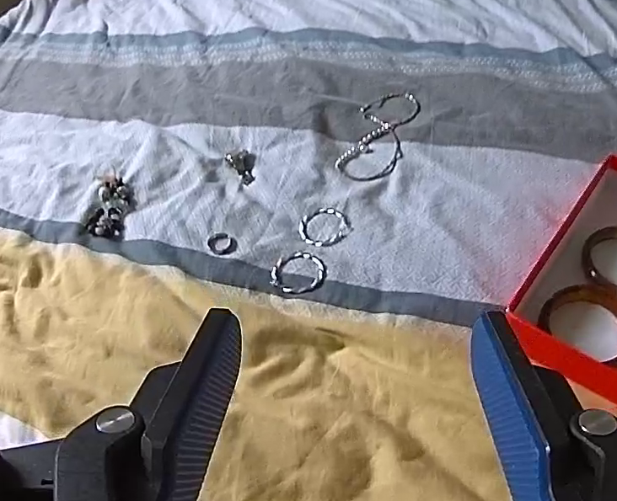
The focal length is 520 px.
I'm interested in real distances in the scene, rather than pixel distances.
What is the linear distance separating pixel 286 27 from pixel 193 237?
451 millimetres

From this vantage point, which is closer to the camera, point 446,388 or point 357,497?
point 357,497

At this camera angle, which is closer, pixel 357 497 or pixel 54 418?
pixel 357 497

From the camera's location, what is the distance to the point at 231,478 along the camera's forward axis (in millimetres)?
292

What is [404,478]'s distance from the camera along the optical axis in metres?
0.284

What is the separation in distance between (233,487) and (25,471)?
239 millimetres

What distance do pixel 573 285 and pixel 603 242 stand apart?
5.9 cm

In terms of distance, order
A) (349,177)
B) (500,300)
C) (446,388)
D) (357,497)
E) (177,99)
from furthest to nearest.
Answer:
1. (177,99)
2. (349,177)
3. (500,300)
4. (446,388)
5. (357,497)

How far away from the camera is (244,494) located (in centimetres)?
28.5

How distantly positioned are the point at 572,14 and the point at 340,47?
0.417 m

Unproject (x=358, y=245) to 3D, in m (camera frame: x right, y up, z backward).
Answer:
(0.040, 0.004, -0.419)

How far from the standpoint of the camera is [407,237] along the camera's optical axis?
1.372 feet

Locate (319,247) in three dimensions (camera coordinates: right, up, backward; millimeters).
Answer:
(9, 2, -421)

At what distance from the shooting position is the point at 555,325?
0.336 meters

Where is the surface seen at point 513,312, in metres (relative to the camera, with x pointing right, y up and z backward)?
(0.140, -0.046, -0.338)

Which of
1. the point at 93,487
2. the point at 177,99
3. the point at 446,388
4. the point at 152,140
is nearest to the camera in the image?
the point at 93,487

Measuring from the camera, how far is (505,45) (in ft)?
2.143

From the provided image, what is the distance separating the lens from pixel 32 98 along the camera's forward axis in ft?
2.206

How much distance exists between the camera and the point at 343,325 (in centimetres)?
36.7

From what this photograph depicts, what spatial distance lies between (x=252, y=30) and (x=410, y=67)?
26.8 cm

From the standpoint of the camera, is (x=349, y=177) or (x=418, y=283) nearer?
(x=418, y=283)

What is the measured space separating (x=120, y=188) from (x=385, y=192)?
25.7 centimetres

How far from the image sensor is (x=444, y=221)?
1.388 feet
